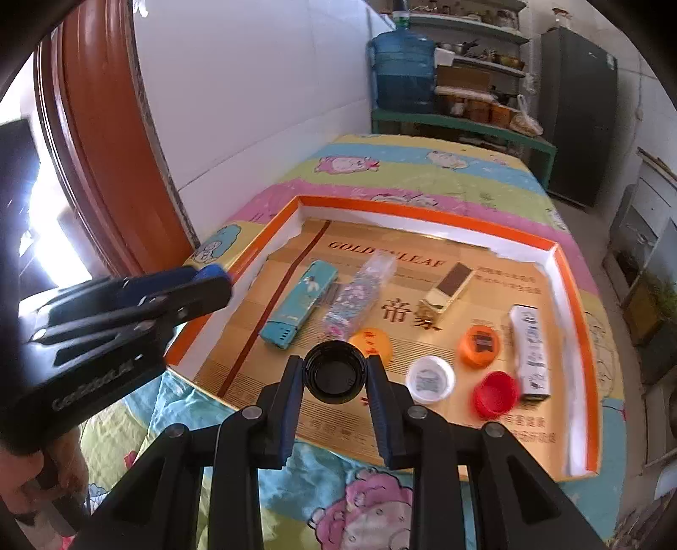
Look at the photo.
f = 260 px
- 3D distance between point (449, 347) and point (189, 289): 16.5 cm
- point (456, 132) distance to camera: 134.6 cm
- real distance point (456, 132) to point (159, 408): 192.3 cm
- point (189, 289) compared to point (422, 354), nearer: point (189, 289)
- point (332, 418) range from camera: 14.8 cm
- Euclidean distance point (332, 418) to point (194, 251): 27.2 cm
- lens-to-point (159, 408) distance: 15.4 cm
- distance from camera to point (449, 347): 16.8 cm
